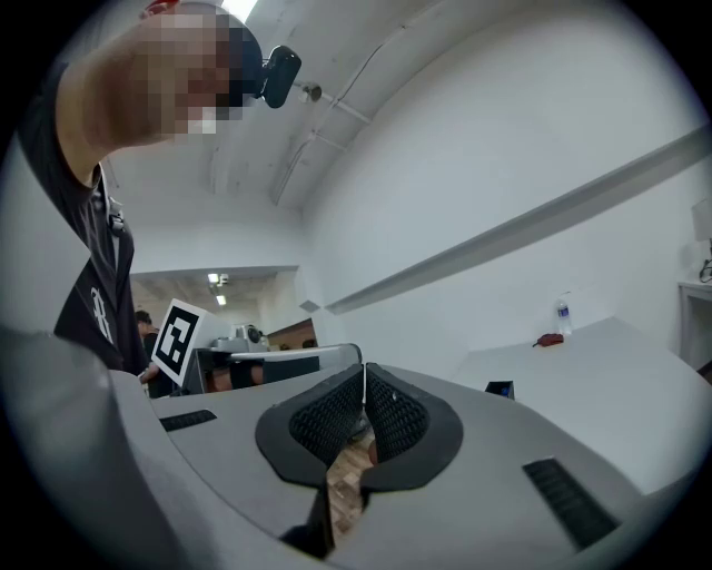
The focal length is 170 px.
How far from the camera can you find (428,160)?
948 mm

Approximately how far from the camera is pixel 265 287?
15.050 ft

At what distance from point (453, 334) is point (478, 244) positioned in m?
0.634

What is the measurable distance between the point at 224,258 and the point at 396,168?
191.1 cm

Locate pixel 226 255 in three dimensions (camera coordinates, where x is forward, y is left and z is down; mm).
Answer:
(1557, 1475, -296)

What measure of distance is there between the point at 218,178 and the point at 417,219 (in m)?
2.250

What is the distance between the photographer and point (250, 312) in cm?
524.7

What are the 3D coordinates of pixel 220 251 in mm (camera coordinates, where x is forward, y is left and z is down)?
(1530, 1538, -346)

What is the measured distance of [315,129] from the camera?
1.245 meters

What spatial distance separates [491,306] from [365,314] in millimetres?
1145

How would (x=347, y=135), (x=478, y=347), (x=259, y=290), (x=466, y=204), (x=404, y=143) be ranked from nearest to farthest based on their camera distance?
(x=466, y=204), (x=478, y=347), (x=404, y=143), (x=347, y=135), (x=259, y=290)

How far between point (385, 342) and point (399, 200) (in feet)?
4.082

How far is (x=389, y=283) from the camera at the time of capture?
1.460 m

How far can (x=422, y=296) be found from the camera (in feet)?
4.068

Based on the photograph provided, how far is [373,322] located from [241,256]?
5.333 ft

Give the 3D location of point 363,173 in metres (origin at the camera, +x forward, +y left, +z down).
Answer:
(1.395, -0.029, -1.011)

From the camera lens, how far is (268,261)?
185.1 cm

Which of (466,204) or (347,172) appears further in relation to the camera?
(347,172)

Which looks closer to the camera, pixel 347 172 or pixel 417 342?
pixel 417 342

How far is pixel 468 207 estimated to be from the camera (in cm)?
81.5

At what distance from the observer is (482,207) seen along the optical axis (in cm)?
75.9

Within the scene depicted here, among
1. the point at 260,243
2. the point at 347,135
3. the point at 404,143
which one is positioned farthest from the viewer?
the point at 260,243
